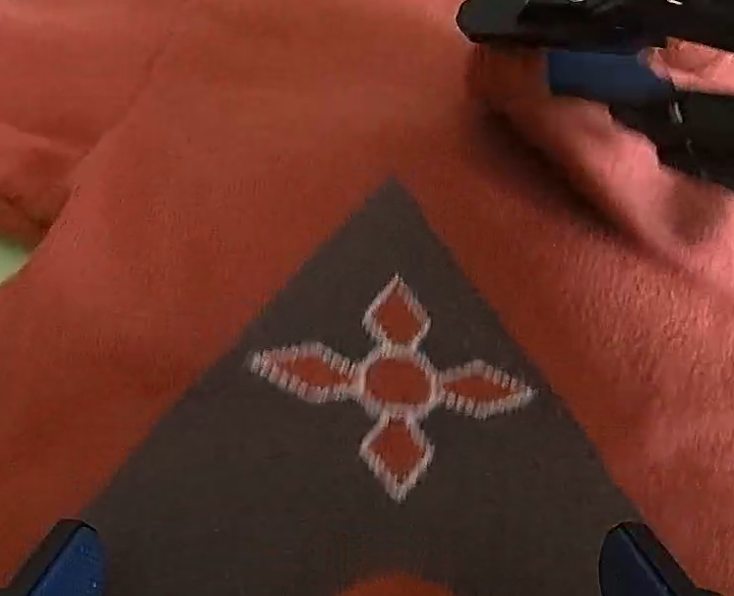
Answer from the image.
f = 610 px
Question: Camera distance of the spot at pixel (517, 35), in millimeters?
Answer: About 166 millimeters.

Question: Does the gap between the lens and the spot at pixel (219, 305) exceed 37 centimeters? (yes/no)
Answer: no

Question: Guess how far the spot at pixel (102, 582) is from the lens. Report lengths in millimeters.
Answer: 104 millimeters.

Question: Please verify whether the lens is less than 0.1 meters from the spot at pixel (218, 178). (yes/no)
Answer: no

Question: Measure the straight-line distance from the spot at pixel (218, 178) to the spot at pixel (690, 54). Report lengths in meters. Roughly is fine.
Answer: About 0.29 meters, straight-line.

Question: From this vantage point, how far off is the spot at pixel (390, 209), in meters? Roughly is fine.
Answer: Somewhere near 0.18 meters.

